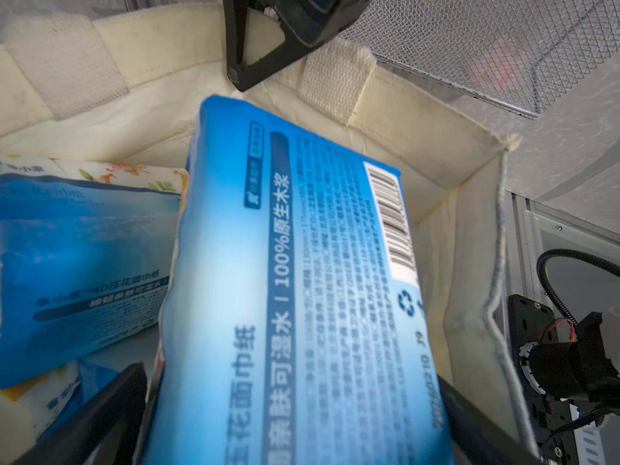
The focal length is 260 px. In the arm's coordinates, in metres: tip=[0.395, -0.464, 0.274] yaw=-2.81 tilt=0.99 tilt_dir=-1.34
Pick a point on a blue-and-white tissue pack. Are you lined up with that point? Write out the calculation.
Blue-and-white tissue pack: at (301, 378)
Spot straight below the gripper: (281, 378)
Gap right in the picture: about -0.002 m
Gap up in the picture: about -0.002 m
Picture right, in the arm's axes = (cos(yaw), sin(yaw)) = (cos(-2.81), sin(-2.81)) = (-0.946, -0.326)
Picture up, in the arm's axes = (-sin(yaw), cos(yaw)) = (0.326, -0.946)
Move = gap right * picture right + gap up * picture up = -0.002 * (-0.946, -0.326) + (-0.002) * (0.326, -0.946) = (0.001, 0.003) m
Goal = tip + move = (0.395, -0.464) + (0.001, 0.003) = (0.396, -0.461) m
Distance to move = sqrt(0.001^2 + 0.003^2) = 0.003 m
Lined up (within 0.02 m)? 0.003 < 0.02, so yes
